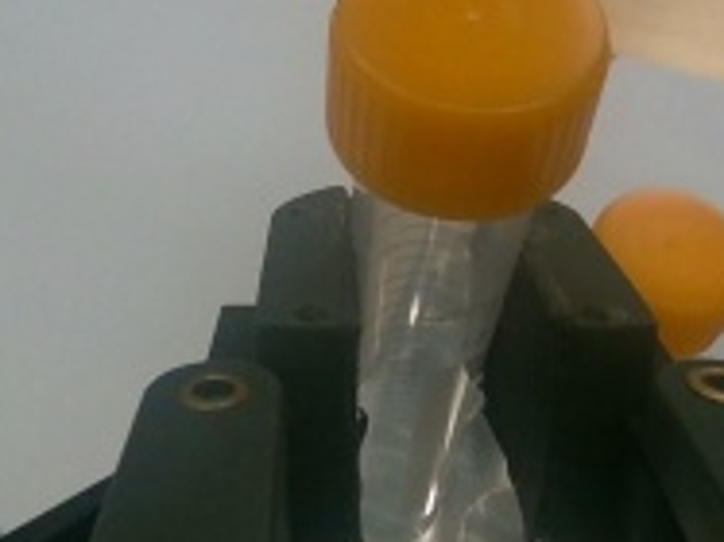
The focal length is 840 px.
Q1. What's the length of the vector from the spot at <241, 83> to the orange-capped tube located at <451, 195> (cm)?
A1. 27.0 centimetres

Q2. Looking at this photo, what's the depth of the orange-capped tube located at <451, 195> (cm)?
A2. 6.0 centimetres

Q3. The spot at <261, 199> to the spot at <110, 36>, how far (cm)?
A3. 10.7 centimetres

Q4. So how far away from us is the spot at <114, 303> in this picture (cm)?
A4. 25.5 centimetres

